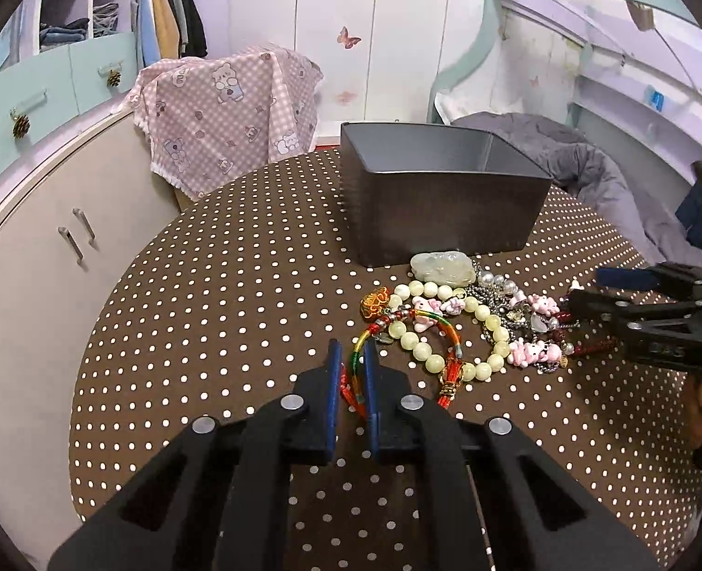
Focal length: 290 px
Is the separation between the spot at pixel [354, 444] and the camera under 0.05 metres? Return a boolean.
false

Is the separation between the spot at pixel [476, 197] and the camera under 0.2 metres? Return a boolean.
true

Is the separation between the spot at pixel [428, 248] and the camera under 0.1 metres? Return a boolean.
false

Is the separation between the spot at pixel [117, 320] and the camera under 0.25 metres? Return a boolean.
true

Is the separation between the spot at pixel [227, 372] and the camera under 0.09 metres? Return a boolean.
false

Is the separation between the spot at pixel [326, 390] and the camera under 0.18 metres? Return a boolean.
true

